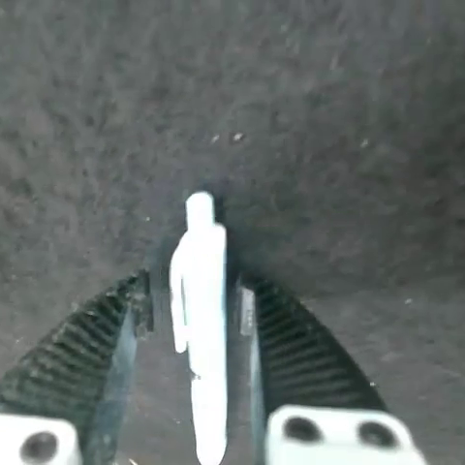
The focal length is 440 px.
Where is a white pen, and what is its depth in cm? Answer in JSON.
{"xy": [202, 320], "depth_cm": 12.4}
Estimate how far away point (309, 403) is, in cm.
8.4
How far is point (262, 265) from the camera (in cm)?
11.5
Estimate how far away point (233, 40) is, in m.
0.079
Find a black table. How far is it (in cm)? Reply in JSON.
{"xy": [27, 116], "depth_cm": 10.0}
